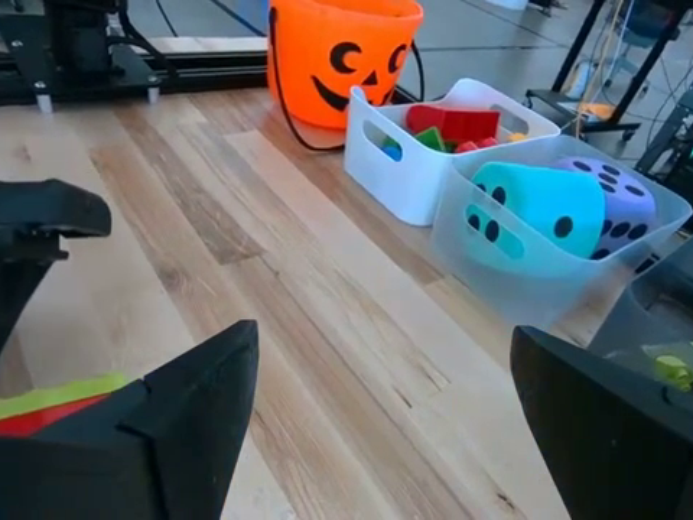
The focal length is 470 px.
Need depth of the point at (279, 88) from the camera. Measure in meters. around 0.494 m
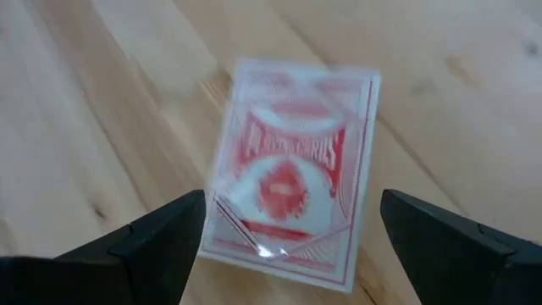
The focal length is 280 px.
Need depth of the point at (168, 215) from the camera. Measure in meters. around 0.080 m
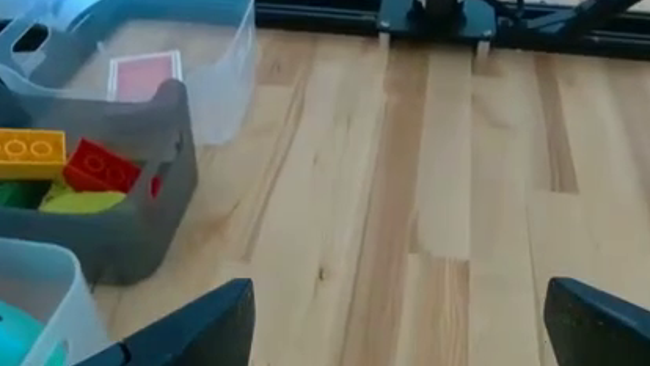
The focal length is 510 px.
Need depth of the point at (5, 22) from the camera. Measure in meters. around 0.502 m
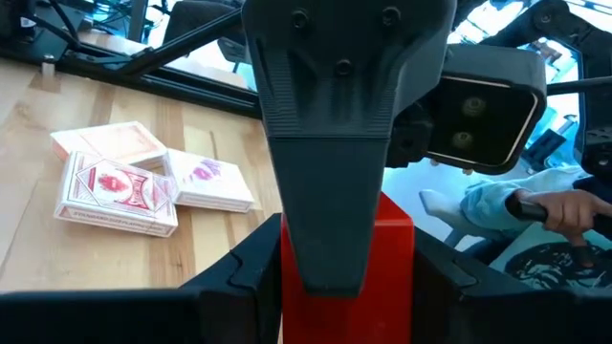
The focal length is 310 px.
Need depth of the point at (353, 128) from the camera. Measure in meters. around 0.072 m
